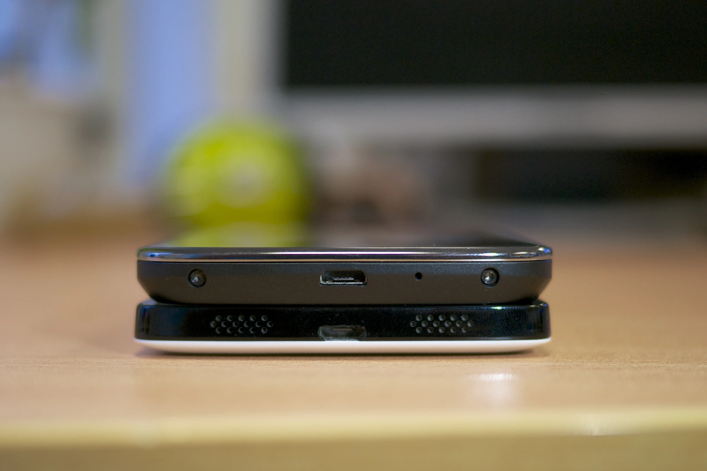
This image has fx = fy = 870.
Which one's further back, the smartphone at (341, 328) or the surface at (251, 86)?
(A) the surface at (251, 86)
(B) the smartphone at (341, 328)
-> (A) the surface at (251, 86)
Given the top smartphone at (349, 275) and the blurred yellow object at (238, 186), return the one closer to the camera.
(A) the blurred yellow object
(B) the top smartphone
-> (B) the top smartphone
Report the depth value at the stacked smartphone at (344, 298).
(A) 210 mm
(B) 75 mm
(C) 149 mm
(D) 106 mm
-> (C) 149 mm
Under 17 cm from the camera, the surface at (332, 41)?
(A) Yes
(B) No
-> (B) No
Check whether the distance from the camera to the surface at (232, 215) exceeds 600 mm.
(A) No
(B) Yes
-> (A) No
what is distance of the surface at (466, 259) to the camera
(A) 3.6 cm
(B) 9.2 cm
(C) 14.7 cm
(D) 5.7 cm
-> (C) 14.7 cm
